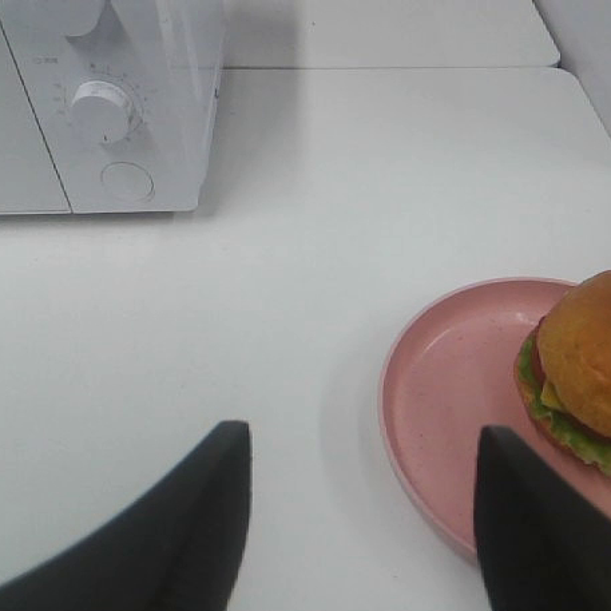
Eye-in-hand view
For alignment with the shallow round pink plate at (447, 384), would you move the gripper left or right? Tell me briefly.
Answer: Right, as far as I can tell.
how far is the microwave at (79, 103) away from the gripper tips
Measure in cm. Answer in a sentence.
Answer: That's about 38.0 cm.
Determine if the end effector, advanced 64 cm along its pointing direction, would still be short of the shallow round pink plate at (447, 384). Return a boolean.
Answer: False
